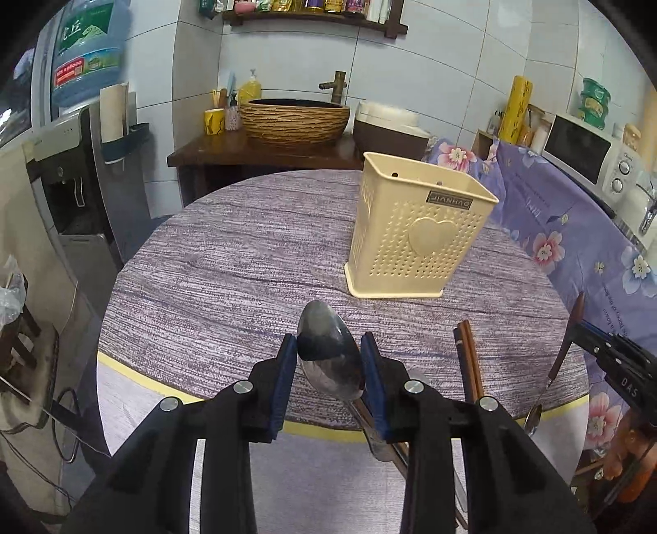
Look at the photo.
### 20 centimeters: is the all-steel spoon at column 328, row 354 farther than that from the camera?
No.

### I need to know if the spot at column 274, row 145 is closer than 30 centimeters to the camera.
No.

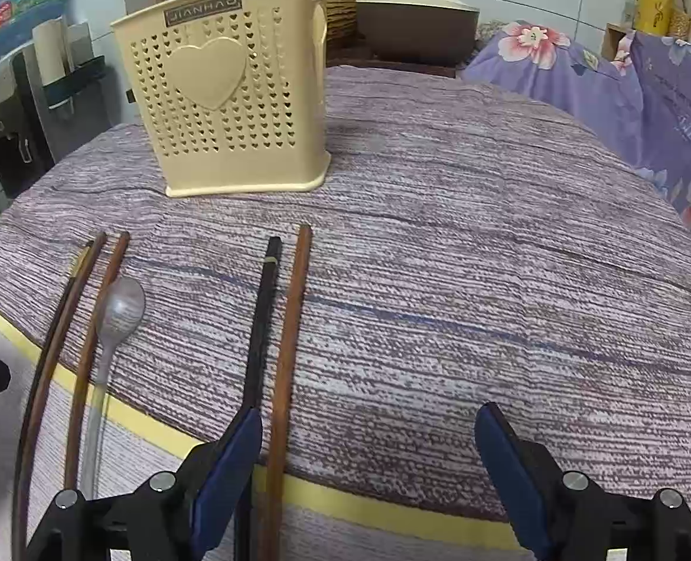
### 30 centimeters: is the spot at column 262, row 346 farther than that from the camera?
No.

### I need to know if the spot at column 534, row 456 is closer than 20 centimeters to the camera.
Yes.

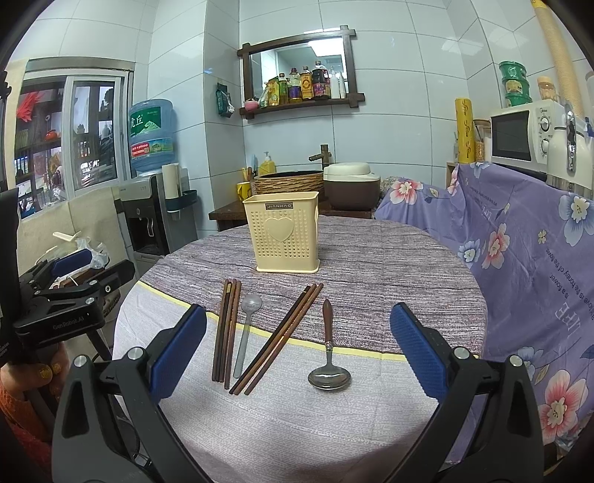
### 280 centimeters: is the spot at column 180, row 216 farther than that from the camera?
No.

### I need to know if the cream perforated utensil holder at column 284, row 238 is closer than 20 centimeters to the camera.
No.

